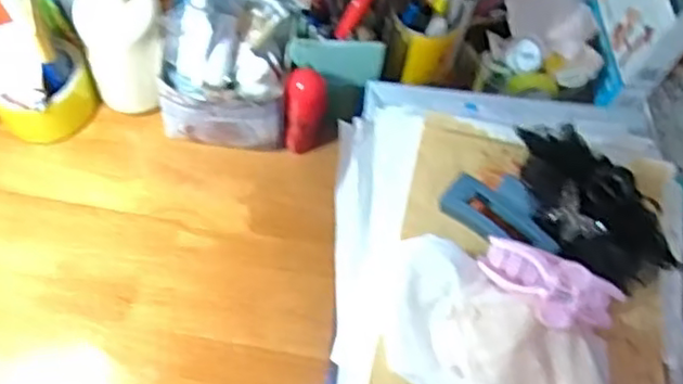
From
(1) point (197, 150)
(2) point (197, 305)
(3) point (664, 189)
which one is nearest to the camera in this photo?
(3) point (664, 189)

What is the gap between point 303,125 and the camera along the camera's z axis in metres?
0.64

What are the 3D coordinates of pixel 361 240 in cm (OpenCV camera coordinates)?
(1.5, 3.7, 54.1)

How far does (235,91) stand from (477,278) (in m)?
0.26

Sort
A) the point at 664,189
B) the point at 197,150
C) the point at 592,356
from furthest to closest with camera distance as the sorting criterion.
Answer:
the point at 197,150, the point at 664,189, the point at 592,356

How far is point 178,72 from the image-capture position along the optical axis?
588 mm

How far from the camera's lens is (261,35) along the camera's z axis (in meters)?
0.59

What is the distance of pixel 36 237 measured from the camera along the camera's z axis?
613 mm

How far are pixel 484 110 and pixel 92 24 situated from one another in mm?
343

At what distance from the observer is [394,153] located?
1.899ft

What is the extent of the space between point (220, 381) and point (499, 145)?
0.970 feet

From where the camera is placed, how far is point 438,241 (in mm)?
508

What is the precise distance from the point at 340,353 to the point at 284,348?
105 mm

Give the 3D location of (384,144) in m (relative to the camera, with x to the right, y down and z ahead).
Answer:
(0.035, -0.039, 0.584)

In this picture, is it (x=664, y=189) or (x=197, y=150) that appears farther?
(x=197, y=150)

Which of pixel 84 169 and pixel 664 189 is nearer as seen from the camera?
pixel 664 189

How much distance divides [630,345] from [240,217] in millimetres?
336

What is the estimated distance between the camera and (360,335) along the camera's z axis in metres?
0.50

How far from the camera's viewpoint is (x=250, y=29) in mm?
592

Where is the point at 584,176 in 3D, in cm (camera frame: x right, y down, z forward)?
(16.8, -1.1, 50.5)

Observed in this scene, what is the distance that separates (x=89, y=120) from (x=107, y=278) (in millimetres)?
168

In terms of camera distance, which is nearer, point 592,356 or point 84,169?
point 592,356

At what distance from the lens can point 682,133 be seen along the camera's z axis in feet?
2.36
